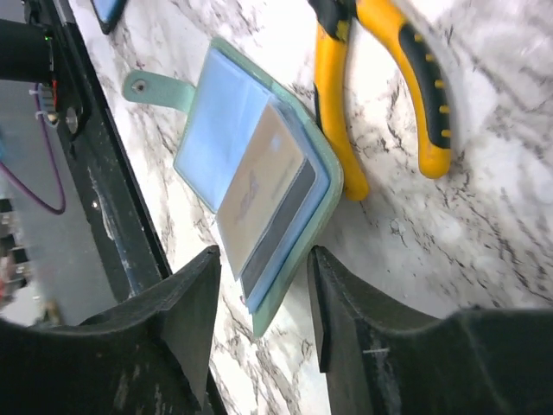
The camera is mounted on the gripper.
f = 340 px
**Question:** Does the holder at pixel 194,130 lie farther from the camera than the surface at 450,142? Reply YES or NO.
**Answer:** YES

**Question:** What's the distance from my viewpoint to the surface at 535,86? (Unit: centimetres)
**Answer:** 11.6 cm

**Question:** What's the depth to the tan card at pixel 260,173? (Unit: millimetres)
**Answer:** 184 mm

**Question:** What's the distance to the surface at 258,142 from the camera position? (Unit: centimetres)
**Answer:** 18.8 cm

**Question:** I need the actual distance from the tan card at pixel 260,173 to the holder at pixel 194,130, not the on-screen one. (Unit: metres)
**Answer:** 0.079 m

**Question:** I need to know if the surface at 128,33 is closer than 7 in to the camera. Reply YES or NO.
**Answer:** NO

